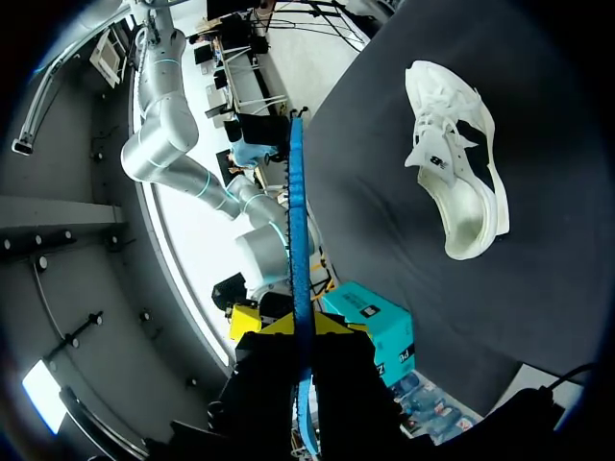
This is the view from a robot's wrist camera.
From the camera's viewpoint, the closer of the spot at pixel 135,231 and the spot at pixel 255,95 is the spot at pixel 135,231.
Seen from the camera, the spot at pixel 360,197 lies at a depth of 57.6 cm.
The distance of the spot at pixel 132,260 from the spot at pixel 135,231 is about 47.1 cm.
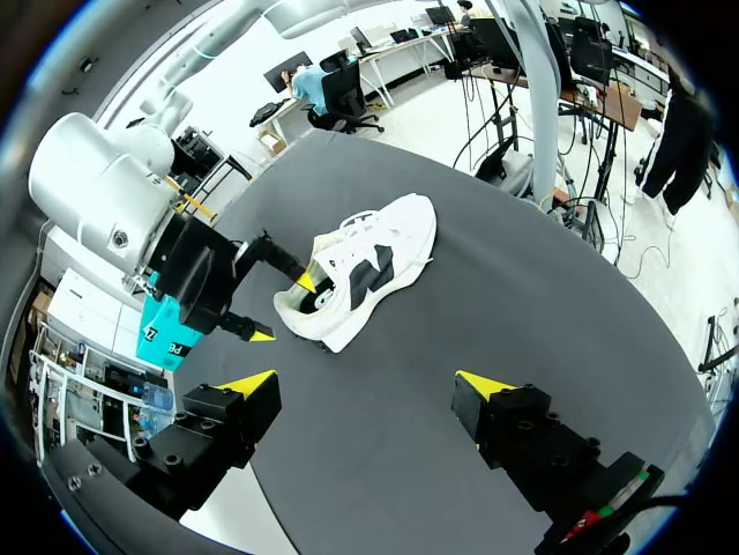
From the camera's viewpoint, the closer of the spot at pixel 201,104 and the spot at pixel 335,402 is the spot at pixel 335,402.
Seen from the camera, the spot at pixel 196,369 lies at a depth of 52.3 cm.
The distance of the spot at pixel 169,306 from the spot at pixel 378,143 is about 72.0 cm.
